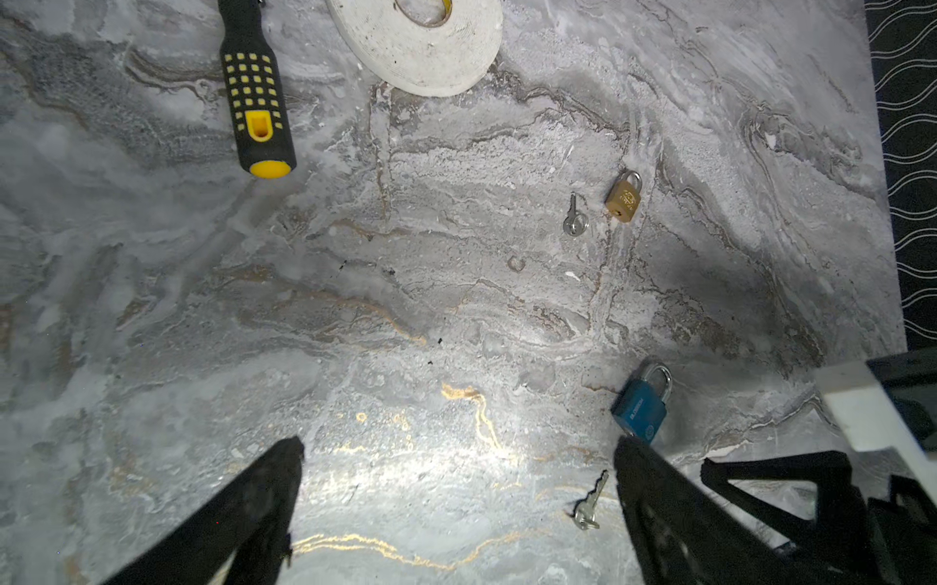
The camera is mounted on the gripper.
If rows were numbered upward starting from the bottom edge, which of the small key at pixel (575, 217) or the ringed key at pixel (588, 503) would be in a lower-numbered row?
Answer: The ringed key.
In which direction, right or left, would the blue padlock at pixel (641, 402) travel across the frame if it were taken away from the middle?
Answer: Right.
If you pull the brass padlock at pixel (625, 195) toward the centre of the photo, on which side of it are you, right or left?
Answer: Left.
